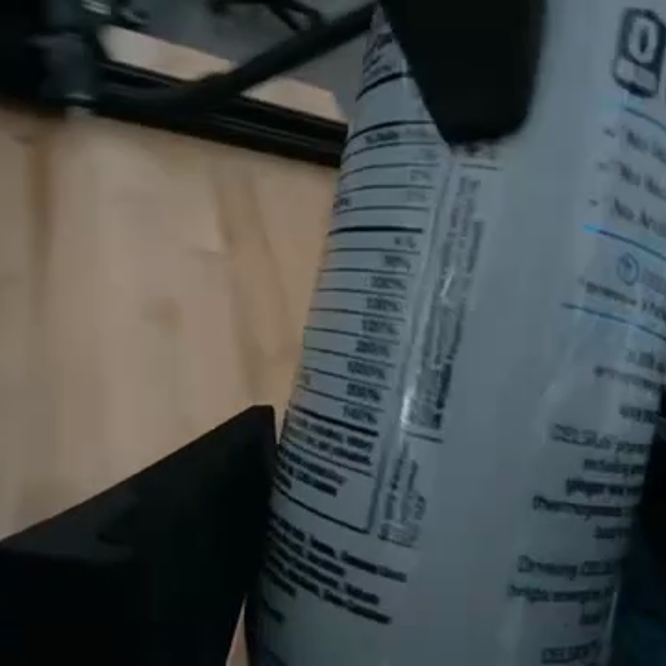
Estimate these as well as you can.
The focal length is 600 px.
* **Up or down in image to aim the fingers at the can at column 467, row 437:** Up
